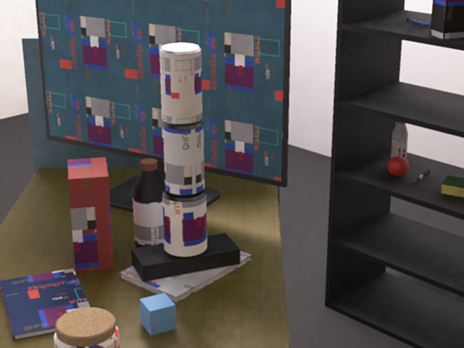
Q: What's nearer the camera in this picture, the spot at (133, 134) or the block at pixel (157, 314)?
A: The block at pixel (157, 314)
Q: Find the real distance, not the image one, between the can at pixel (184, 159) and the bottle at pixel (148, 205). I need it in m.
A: 0.17 metres
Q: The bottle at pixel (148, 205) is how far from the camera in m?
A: 1.49 metres
